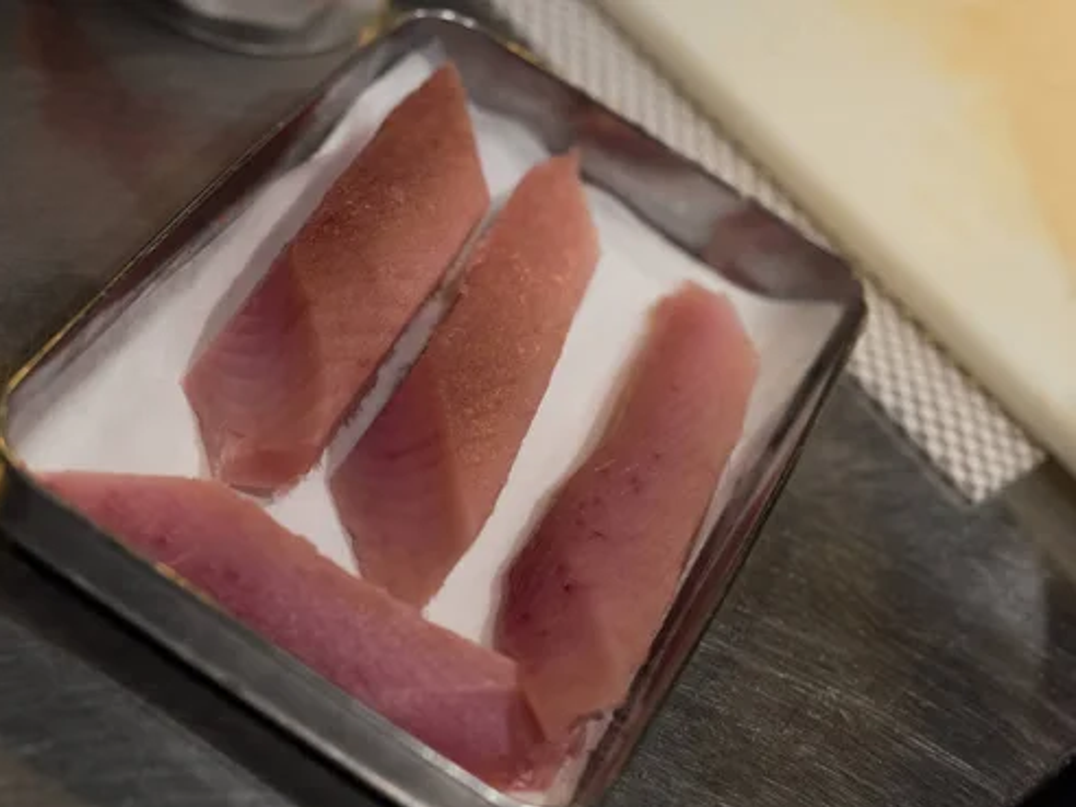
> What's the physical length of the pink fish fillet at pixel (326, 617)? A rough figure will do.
about 0.18 m
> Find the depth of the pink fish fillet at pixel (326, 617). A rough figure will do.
about 0.68 m
